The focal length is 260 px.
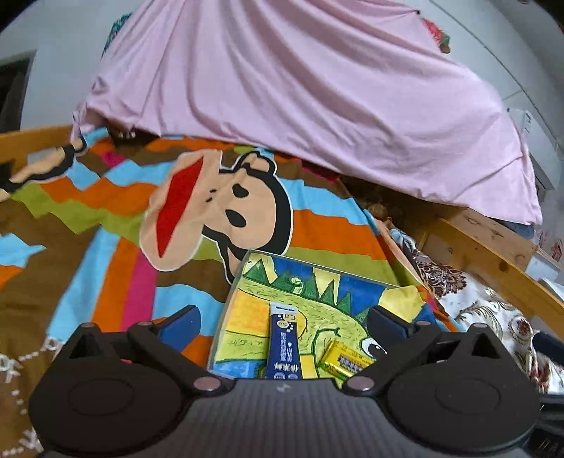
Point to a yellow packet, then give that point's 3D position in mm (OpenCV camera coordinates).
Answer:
[344, 359], at (80, 154, 321)

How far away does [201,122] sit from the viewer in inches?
23.92

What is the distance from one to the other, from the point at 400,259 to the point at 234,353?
0.405m

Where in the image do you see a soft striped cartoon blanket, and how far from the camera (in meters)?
(106, 218), 0.344 meters

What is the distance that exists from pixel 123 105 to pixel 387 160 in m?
0.735

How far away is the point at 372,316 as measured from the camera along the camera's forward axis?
127 mm

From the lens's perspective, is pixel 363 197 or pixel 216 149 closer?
pixel 216 149

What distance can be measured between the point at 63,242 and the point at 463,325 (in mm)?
676

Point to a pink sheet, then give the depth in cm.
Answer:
[300, 99], 63.0 cm

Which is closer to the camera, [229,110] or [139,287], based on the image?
[139,287]

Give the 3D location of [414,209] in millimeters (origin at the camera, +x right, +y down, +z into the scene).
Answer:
(443, -121, 812)

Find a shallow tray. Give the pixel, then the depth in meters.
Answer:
(233, 292), 0.366 meters

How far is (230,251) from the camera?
44.3 cm

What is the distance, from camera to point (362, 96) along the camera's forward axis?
59.4 cm

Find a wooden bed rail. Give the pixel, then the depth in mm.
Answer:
(494, 261), 484 mm

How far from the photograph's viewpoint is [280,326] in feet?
1.128

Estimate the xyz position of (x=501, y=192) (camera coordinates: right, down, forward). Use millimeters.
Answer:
(671, -162, 592)

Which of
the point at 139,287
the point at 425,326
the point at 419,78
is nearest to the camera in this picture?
the point at 425,326

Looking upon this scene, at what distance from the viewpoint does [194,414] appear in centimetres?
4.7

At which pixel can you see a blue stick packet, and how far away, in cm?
(284, 347), 30.5 cm

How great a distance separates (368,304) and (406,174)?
0.403m

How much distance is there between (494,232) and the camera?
0.522m

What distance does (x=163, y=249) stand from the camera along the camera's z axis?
37.9 centimetres
